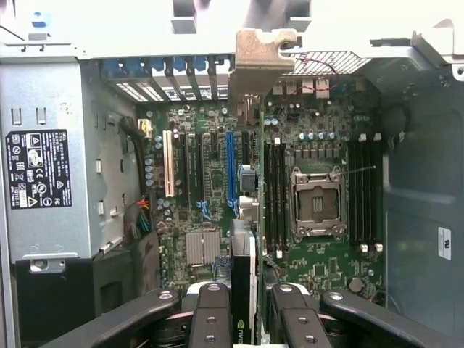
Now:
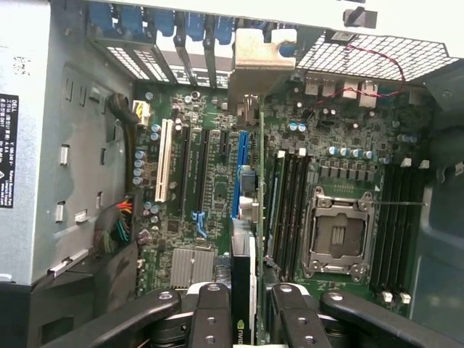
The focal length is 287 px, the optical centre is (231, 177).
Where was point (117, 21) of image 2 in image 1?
[122, 65]
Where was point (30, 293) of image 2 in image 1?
[91, 263]
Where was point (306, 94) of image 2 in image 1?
[273, 95]
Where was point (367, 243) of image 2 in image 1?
[342, 208]
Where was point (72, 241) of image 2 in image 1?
[111, 230]
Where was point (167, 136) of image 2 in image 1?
[168, 144]
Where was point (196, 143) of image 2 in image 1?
[192, 146]
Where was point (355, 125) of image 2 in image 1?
[317, 114]
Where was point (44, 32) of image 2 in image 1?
[78, 84]
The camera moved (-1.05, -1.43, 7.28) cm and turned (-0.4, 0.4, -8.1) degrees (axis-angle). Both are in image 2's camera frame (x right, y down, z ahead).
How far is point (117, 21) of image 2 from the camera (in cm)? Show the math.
Same point in image 1: (122, 65)
Lens distortion: small
Without the rotation = (122, 65) rotated by (0.4, -0.4, 8.1) degrees = (137, 48)
Disparity in y = 48 - 21 = 27 px
Pixels from centre = 48 - 177 = -129 px
Depth = (focal length * move down - pixels from centre * move ahead) / disparity = (287 * (-1.43) - (-129) * 7.28) / 27 = (-410.41 - (-939.12)) / 27 = 528.71 / 27 = 19.6 cm
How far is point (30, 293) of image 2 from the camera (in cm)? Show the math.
Same point in image 1: (91, 263)
Lens distortion: small
Without the rotation = (91, 263) rotated by (0.4, -0.4, 8.1) degrees = (78, 240)
Disparity in y = 240 - 293 = -53 px
Pixels from centre = 240 - 177 = 63 px
Depth = (focal length * move down - pixels from centre * move ahead) / disparity = (287 * (-1.43) - 63 * 7.28) / (-53) = (-410.41 - 458.64) / (-53) = -869.05 / (-53) = 16.4 cm
